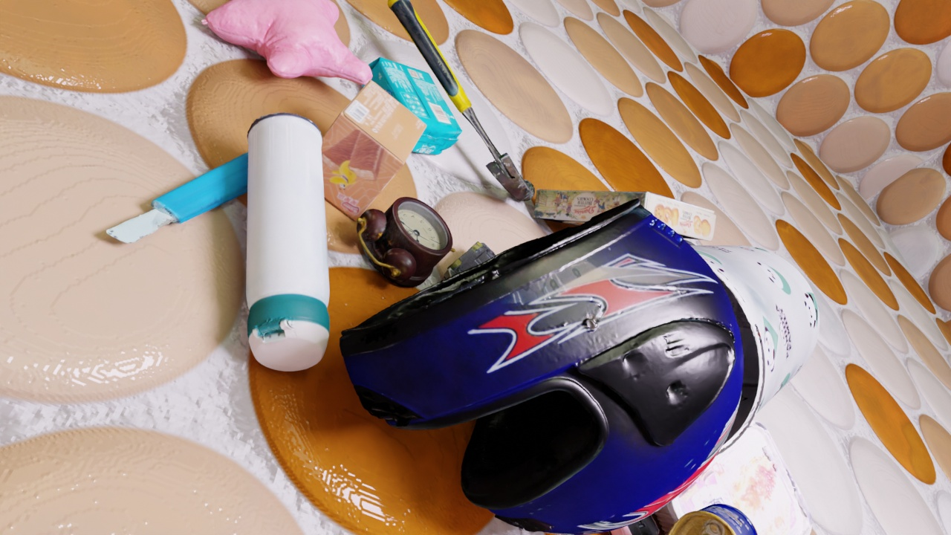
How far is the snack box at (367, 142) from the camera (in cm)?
70.5
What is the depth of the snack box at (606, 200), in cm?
94.8
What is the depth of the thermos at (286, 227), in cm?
57.3
